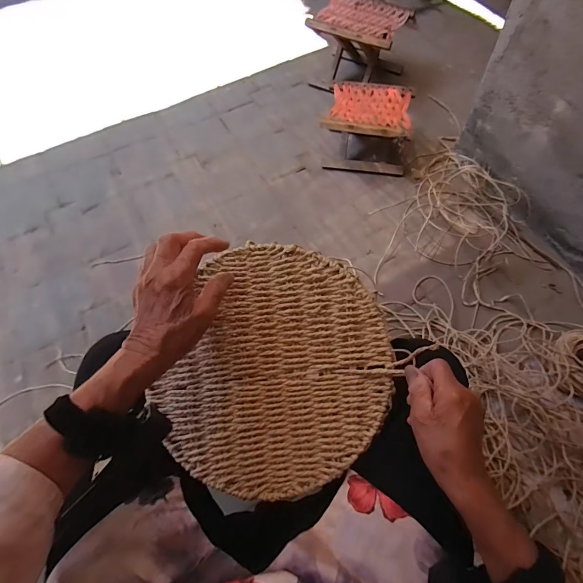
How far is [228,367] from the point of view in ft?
1.377

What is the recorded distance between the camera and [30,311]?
3.527 ft

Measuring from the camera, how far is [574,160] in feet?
2.800

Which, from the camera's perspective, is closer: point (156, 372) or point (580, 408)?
point (156, 372)

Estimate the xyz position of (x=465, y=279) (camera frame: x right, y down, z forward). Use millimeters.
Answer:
(514, -34, 975)

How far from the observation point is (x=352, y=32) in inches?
48.31

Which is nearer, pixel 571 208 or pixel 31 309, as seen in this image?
pixel 571 208

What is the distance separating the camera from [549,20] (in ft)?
2.459

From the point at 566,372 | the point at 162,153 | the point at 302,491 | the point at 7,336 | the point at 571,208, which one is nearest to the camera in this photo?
the point at 302,491

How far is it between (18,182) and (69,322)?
1.856 ft

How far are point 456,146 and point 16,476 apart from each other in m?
1.365

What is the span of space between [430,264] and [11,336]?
1189 mm

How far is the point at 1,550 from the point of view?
0.862 feet

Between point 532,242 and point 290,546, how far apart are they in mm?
1159

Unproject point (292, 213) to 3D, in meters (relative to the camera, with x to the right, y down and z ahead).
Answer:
(0.012, -0.258, 1.167)

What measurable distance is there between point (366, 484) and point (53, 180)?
4.568ft

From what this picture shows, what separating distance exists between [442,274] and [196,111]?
1.120 meters

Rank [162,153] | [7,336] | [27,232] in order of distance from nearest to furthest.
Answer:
[7,336] → [27,232] → [162,153]

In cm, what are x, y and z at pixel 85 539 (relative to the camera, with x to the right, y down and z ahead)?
(-19.1, 23.4, 35.6)

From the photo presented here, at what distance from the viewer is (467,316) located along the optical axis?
0.952 metres

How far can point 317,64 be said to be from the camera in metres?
1.507

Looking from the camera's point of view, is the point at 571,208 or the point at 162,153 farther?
the point at 162,153

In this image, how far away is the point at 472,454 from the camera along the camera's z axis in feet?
0.977
